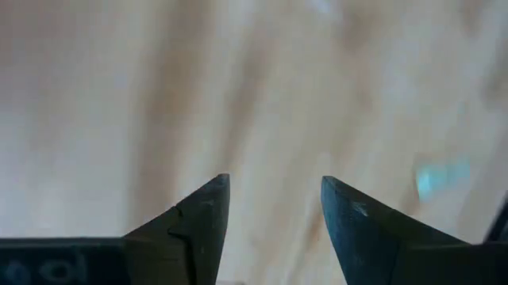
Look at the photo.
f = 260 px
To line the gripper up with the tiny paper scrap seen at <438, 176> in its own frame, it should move 0.185 m to the right and 0.070 m down.
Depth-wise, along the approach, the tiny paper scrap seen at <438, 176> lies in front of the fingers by 0.149 m.
